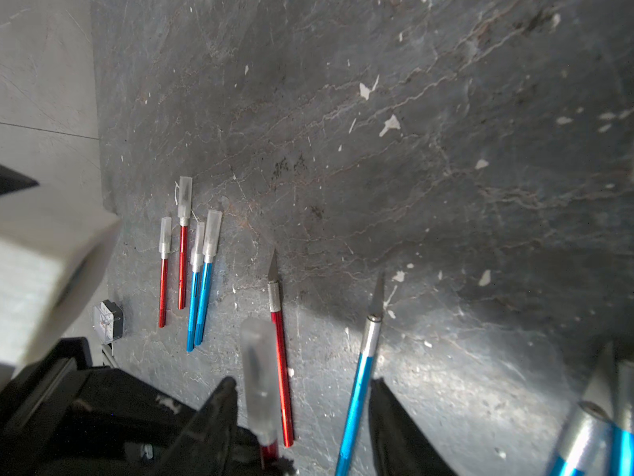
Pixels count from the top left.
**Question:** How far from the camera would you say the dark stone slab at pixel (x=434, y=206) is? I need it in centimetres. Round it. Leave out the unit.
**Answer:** 13

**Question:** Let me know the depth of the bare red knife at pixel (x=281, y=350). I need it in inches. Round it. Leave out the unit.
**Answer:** 8

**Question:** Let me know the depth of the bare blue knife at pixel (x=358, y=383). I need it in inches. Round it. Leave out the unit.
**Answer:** 6

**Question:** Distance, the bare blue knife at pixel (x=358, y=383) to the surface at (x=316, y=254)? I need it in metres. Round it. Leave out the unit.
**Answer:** 0.08

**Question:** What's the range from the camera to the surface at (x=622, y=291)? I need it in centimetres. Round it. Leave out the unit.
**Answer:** 9

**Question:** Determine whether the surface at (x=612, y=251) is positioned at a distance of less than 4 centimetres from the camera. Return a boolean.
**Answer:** False

